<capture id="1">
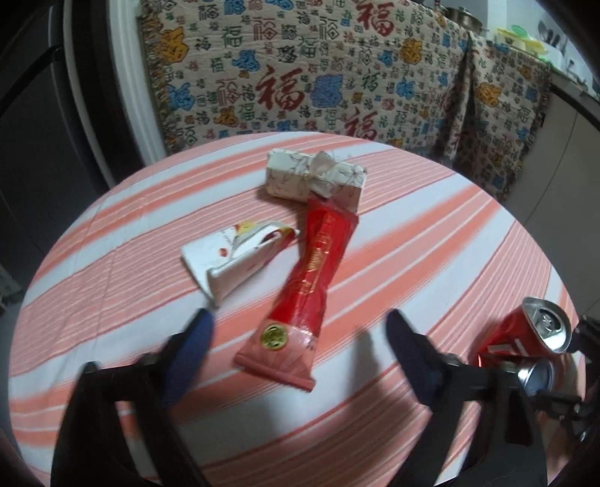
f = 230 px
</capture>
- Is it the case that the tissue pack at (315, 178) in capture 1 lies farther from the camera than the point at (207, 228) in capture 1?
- no
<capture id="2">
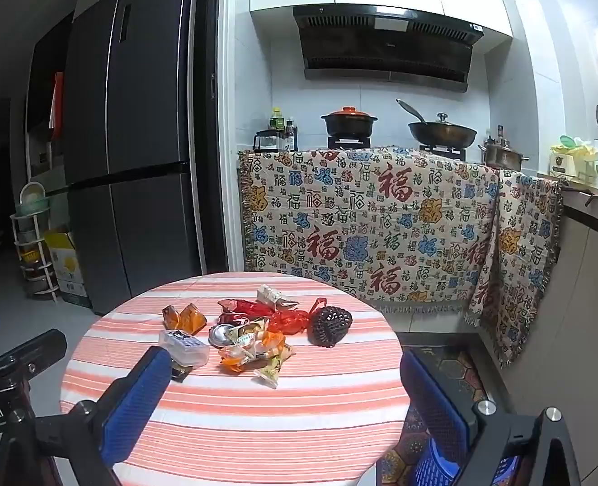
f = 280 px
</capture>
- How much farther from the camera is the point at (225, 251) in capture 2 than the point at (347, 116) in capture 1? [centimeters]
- 45.4 centimeters
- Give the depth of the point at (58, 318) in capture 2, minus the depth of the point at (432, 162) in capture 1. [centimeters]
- 97.9 centimeters
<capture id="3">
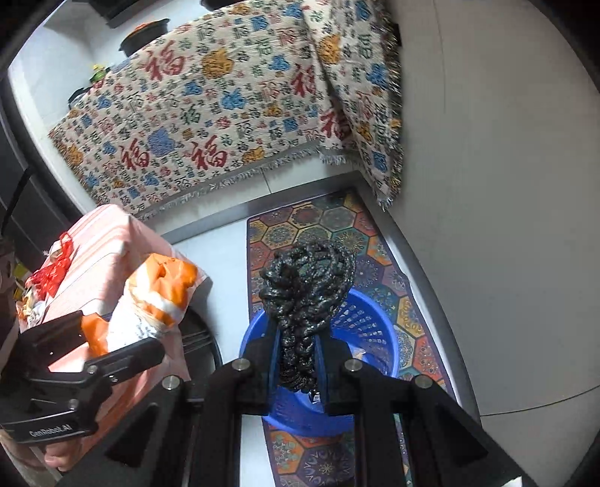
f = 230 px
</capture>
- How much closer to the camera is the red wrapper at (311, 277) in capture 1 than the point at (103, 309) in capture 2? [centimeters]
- 113.6 centimeters
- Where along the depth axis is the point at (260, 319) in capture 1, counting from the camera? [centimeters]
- 13.7 centimeters
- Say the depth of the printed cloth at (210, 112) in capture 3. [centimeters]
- 56.6 centimeters
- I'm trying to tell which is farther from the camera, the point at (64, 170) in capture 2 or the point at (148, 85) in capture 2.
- the point at (64, 170) in capture 2
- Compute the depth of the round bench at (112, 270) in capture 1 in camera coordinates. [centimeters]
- 15.5 centimeters
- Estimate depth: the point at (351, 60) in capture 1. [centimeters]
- 43.0 centimeters
